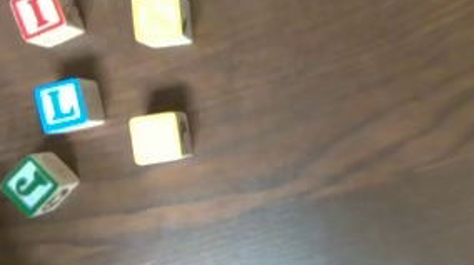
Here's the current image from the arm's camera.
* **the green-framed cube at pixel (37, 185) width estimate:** 38 mm
